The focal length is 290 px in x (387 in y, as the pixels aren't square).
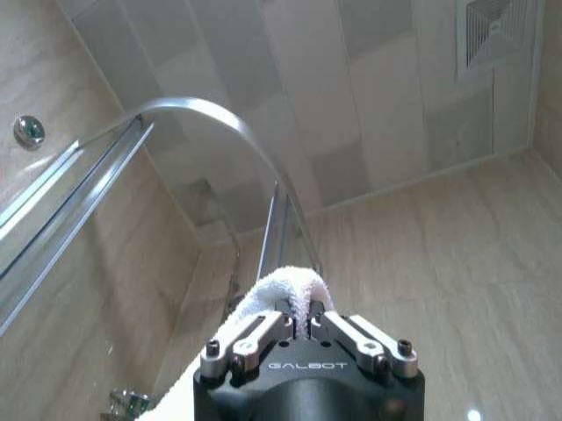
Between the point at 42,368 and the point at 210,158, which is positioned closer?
the point at 42,368

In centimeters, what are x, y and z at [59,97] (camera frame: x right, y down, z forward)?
(-100.1, -39.2, 128.4)

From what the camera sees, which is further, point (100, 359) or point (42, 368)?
point (100, 359)

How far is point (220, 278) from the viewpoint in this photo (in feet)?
5.775

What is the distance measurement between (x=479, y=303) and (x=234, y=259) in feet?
4.228

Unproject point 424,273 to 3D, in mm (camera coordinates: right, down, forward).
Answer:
(616, 192, 1242)

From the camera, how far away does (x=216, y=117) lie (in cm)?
110.9

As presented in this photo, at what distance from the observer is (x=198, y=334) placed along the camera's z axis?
5.082 ft

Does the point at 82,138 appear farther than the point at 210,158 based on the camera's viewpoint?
No

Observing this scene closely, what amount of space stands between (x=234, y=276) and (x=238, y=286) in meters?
0.076

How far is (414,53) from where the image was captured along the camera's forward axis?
1.297 m

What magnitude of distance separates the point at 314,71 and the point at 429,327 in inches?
38.51

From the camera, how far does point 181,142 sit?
162.7 centimetres

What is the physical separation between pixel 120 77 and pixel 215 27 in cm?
57.3

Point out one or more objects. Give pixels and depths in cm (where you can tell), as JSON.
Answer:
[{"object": "shower enclosure", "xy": [202, 110], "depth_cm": 109.9}, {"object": "towel", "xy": [285, 295]}]

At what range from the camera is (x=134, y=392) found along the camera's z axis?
50.90 inches

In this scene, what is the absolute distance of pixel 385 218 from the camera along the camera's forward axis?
1.516m

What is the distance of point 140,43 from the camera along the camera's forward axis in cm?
140.5
